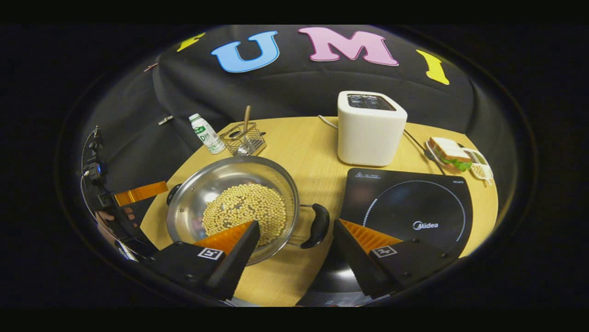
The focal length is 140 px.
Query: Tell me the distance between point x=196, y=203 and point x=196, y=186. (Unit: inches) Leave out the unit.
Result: 1.7
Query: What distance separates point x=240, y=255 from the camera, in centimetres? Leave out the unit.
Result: 8.3
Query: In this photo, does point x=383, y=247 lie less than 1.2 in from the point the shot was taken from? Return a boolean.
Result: False
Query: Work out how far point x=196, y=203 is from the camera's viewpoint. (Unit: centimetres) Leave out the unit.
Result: 24.6
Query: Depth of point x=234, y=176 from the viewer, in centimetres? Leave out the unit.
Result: 29.0
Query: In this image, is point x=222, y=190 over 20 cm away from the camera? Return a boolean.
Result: True
